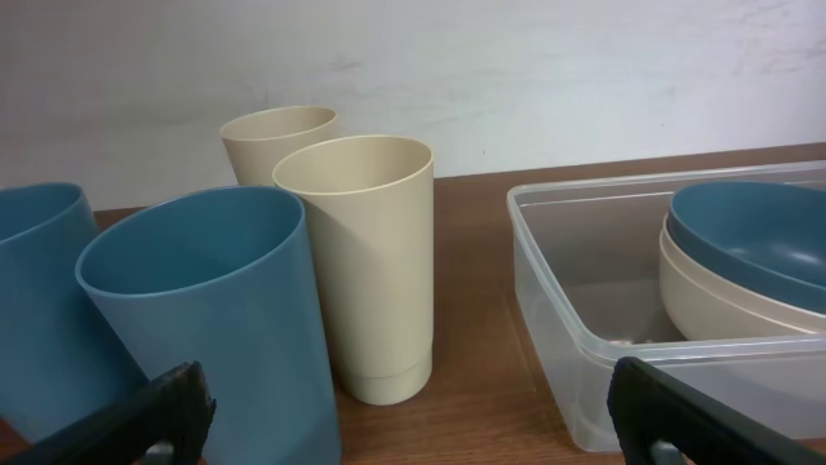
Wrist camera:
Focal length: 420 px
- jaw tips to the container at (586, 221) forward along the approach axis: 25.7 centimeters.
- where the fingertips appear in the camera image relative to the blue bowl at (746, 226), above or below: Below.
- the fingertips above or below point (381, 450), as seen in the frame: Above.
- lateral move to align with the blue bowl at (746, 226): Right: 27.8 centimeters.
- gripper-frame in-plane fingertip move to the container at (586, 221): Right: 14.7 centimeters, then down: 7.7 centimeters.
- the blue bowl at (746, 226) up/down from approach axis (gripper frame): Down: 7.6 centimeters.
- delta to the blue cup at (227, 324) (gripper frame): Left: 7.5 centimeters, then down: 3.5 centimeters, then forward: 6.4 centimeters.
